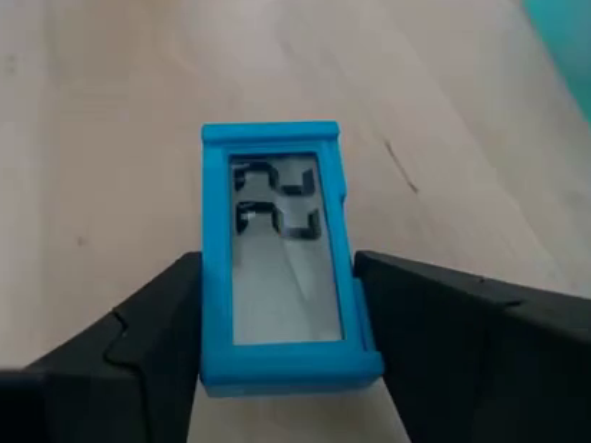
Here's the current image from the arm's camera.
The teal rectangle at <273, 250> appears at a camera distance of 0.104 meters.
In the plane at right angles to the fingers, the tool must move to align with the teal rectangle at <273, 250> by 0.004 meters left and 0.008 meters up.
